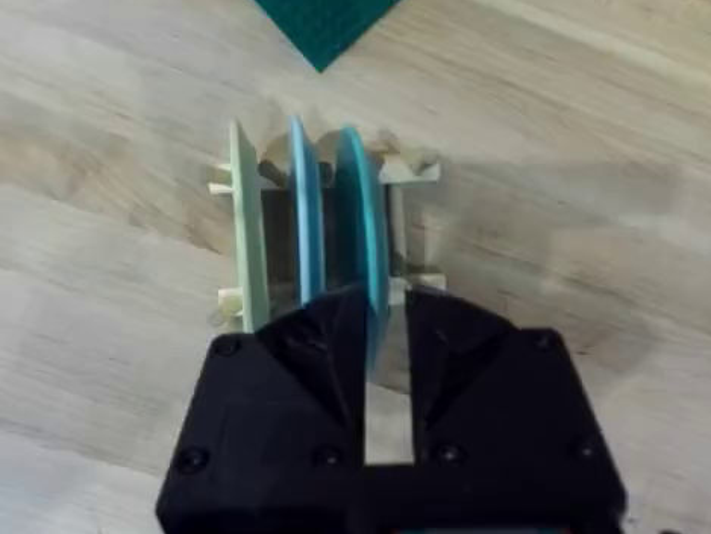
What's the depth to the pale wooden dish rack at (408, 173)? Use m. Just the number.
0.300

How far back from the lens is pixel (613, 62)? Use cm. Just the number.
31.1

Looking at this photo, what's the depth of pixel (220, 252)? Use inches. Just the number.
12.7

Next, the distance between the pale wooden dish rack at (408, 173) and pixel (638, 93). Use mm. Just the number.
145

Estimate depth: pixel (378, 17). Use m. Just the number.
0.308

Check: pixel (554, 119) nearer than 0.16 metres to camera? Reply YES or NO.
NO

